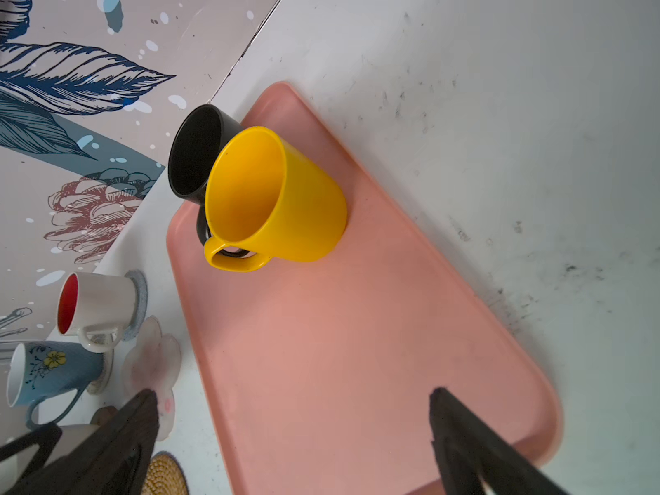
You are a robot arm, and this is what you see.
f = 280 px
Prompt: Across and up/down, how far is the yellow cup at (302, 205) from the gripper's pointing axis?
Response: right: 8 millimetres; up: 24 millimetres

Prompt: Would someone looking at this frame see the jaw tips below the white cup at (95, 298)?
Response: yes

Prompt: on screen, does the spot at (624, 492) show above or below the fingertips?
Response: below

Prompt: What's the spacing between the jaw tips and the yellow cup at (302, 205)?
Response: around 121 millimetres

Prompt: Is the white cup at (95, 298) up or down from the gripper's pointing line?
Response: down

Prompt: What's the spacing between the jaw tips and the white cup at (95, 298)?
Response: around 411 millimetres

